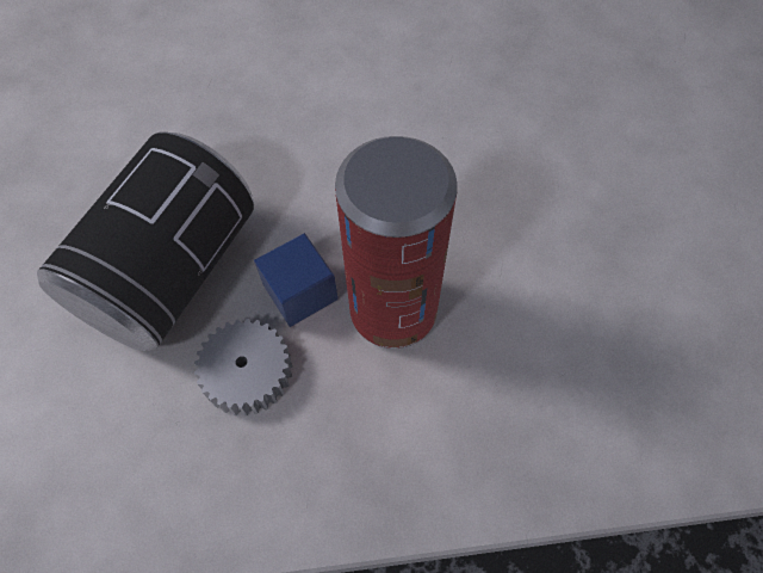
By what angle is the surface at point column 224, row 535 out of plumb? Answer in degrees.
About 90 deg.
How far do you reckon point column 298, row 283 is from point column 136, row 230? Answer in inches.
About 3.6 inches.
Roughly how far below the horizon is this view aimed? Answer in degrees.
About 63 deg.
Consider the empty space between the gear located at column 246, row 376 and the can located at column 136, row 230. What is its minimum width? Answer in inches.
About 0.7 inches.
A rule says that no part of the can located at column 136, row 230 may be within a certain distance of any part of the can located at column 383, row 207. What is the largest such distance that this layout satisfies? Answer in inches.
About 2.9 inches.
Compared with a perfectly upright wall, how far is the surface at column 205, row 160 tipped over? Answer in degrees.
About 63 deg.
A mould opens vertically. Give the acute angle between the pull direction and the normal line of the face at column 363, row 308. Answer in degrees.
About 90 deg.
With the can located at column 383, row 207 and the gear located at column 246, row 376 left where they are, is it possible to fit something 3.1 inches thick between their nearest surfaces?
No.
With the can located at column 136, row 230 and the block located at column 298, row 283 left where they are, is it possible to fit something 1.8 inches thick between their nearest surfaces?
No.
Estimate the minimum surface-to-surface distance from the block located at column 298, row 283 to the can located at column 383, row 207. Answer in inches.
About 0.3 inches.
